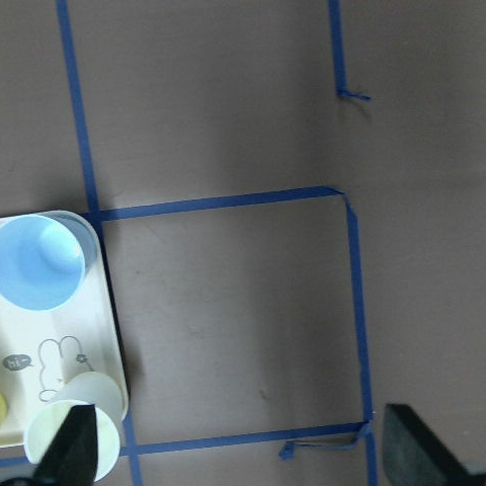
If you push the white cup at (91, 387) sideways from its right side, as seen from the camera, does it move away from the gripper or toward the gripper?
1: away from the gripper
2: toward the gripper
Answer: 1
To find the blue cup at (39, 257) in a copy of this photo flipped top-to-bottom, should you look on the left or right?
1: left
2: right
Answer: 1
